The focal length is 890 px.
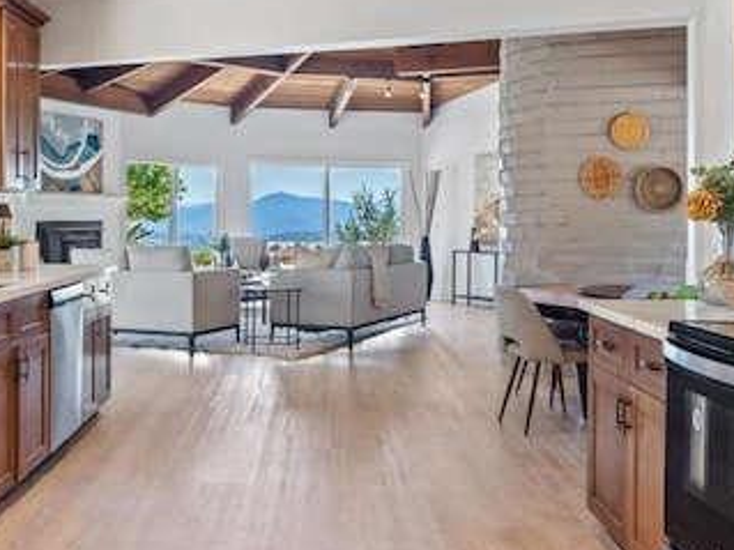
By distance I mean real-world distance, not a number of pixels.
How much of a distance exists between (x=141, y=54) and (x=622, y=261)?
3.78 m

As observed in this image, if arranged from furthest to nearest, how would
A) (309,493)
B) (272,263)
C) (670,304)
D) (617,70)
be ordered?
(272,263), (617,70), (309,493), (670,304)

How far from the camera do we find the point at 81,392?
15.0ft

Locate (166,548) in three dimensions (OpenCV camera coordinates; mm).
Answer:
(-716, 969, 3234)

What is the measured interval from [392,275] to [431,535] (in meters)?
5.05

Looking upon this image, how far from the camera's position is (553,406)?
18.7 ft

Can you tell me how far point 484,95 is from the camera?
1111 cm

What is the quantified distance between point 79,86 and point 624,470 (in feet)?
26.3

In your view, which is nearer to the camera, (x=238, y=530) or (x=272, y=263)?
(x=238, y=530)

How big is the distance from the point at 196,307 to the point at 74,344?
115 inches

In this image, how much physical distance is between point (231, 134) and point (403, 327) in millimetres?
4312

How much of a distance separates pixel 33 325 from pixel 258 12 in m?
2.10

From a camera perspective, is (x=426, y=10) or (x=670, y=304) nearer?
(x=670, y=304)

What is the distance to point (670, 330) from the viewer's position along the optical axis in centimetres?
254

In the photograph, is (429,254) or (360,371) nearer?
(360,371)

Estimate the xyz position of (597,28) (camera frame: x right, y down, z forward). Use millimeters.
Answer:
(1122, -1208, 4349)

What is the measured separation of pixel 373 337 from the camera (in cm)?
847

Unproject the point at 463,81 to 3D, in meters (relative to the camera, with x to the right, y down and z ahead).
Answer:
(1.21, -2.45, 11.18)

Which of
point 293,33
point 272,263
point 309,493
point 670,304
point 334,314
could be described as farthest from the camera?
point 272,263

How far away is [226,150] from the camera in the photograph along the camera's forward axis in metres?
11.8

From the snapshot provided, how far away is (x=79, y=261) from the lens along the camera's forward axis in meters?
8.21

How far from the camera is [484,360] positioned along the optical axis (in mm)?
7296

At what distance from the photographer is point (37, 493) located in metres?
3.79
